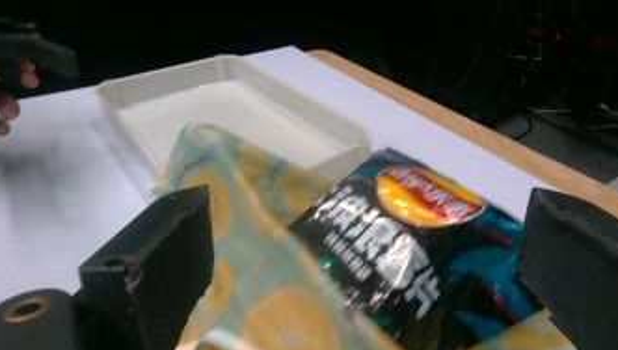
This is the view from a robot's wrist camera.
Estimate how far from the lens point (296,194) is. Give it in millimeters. ~307 mm
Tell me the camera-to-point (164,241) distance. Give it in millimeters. ~73 mm
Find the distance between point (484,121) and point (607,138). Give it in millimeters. ~534 mm
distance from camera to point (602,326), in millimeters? ~68 mm
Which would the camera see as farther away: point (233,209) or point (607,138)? Point (607,138)
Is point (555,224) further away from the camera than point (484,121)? No
